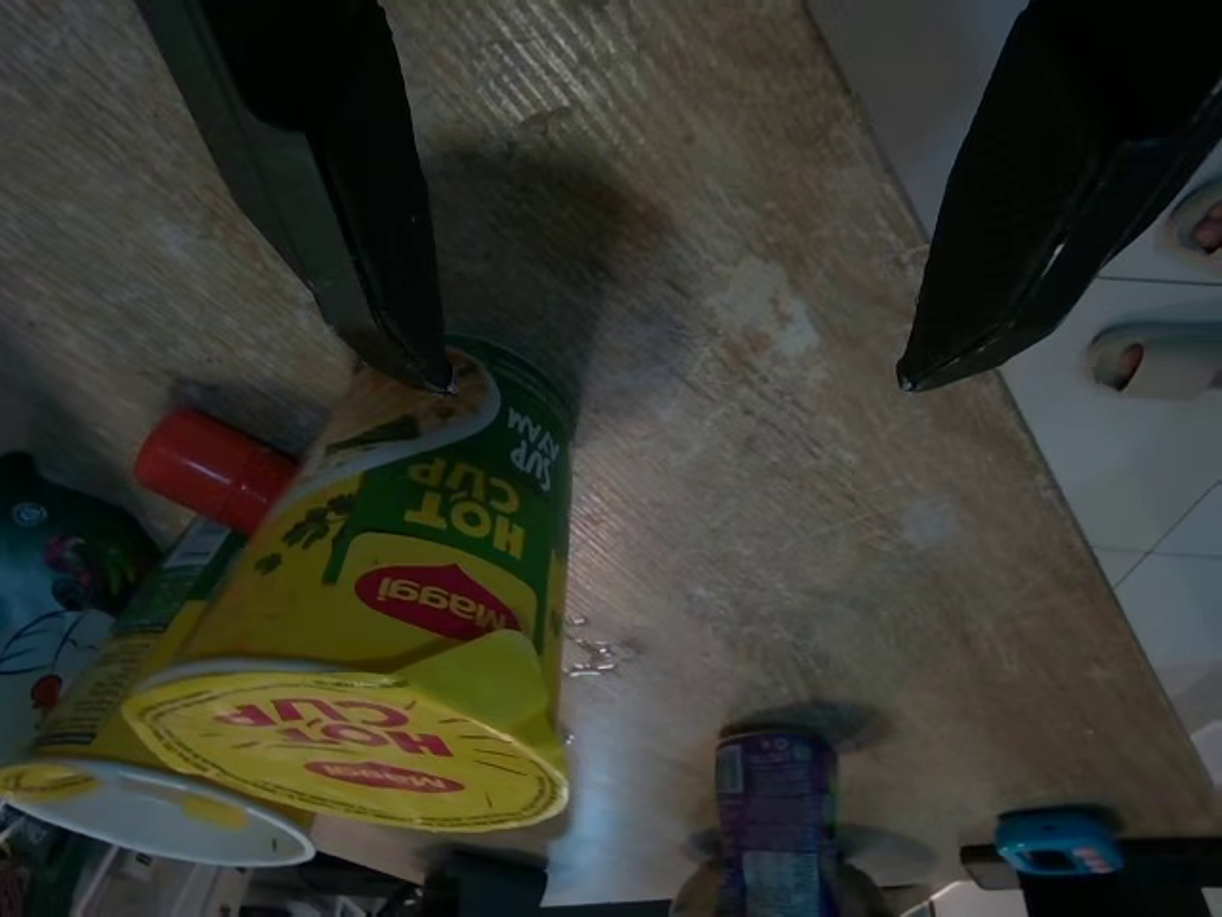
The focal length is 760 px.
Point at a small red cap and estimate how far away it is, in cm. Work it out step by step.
Pixel: (205, 467)
Opposite edges: (194, 509), (234, 428)
Span in the image = √((234 − 194)² + (509 − 428)²) = 90 px
Actual span ≈ 2.8 cm
Depth = focal length × actual span / span in the image = 760 × 2.8 / 90 = 23.6 cm
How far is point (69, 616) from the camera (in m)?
0.268
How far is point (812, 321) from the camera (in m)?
0.197
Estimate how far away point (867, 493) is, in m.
0.245
